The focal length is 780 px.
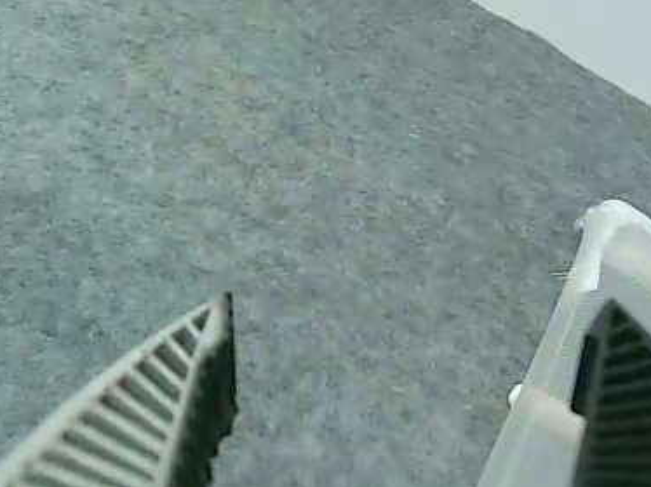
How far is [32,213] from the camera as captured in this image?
0.983ft

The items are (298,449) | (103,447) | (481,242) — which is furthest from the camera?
(481,242)

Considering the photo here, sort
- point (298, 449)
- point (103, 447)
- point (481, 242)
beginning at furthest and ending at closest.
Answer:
point (481, 242)
point (298, 449)
point (103, 447)

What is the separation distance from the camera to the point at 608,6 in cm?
48.7

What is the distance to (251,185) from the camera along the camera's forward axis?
34.2 cm

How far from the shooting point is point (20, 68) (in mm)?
350

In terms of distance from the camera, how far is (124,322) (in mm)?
278

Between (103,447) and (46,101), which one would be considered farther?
(46,101)

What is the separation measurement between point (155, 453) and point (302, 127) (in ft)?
0.971

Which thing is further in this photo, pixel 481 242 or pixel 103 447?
pixel 481 242

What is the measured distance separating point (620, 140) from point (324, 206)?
19.6 centimetres

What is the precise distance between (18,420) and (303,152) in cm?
17.6

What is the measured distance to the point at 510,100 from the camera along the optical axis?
1.432 ft

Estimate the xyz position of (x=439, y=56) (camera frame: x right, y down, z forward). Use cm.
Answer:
(6.5, -10.7, 44.6)

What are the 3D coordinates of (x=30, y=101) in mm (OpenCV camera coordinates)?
(-127, -61, 339)

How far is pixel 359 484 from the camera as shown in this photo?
262mm

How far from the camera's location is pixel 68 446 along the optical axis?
90 millimetres

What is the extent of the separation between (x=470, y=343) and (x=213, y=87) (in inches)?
6.83

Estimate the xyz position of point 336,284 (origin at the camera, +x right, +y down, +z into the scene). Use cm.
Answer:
(0.5, 1.7, 31.7)

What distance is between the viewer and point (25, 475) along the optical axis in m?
0.086

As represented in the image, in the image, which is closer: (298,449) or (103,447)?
(103,447)

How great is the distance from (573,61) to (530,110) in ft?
0.271

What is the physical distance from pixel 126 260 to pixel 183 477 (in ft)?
0.697
